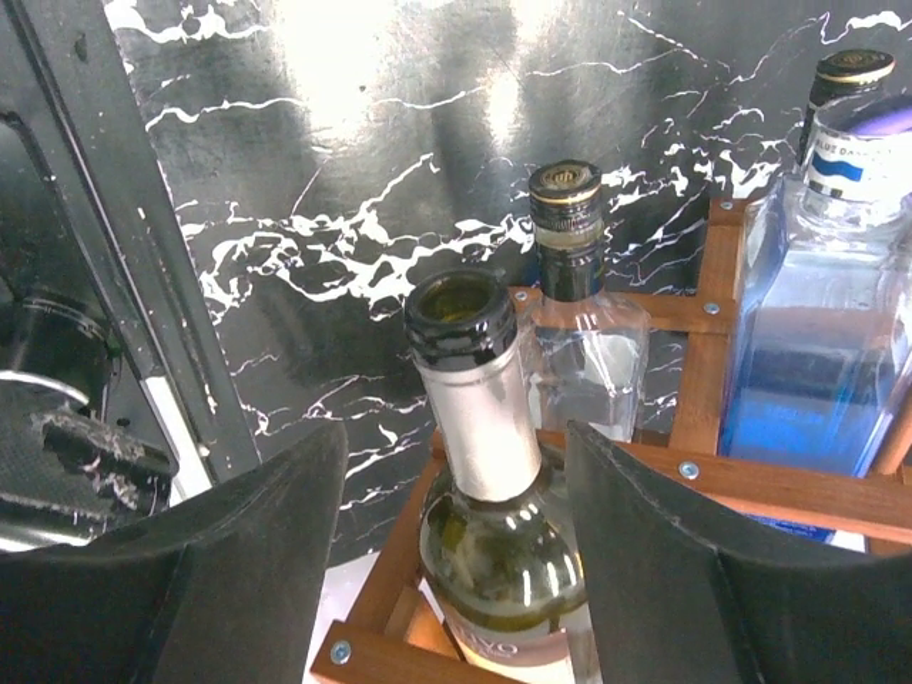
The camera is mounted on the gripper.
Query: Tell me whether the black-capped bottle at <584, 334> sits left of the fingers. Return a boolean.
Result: false
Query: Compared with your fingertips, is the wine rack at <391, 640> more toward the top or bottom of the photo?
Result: bottom
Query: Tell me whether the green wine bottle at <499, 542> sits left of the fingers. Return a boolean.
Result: false
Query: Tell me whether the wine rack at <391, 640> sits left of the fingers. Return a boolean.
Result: true
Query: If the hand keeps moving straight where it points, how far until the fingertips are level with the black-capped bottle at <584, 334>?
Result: 90 millimeters
